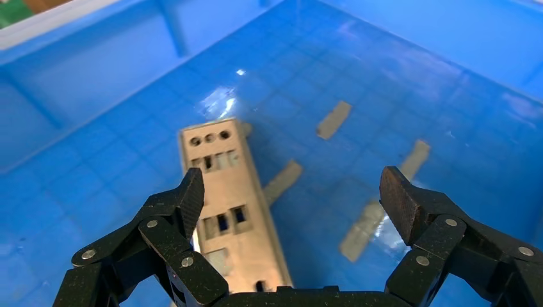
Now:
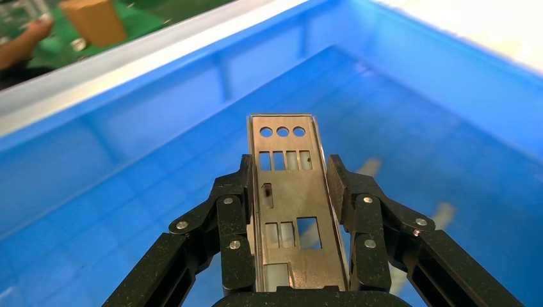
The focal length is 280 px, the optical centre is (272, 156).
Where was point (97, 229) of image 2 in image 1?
[40, 202]
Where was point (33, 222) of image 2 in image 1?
out of view
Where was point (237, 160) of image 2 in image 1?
[194, 117]
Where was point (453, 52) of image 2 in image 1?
out of view
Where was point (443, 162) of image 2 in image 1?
[417, 100]
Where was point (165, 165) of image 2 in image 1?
[115, 129]
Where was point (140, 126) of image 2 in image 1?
[79, 87]
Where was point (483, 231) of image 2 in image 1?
[460, 165]
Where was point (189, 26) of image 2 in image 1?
out of view
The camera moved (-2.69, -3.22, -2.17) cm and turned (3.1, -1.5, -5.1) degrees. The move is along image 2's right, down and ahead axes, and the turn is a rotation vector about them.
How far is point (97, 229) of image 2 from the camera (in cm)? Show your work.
In image 1: (40, 202)
Lens distortion: small
With the camera's turn undone = (40, 202) rotated by (-3.1, 1.5, 5.1) degrees = (46, 196)
Disparity in x = 46 - 97 = -51 px
Pixels from centre = 46 - 272 = -226 px
Depth = (focal length * move right - pixels from centre * move ahead) / disparity = (280 * (-2.69) - (-226) * (-2.17)) / (-51) = (-753.2 - 490.42) / (-51) = -1243.62 / (-51) = 24.4 cm
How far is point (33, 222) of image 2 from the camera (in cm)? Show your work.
In image 1: out of view, so can't triangulate
Depth ≈ 24.3 cm
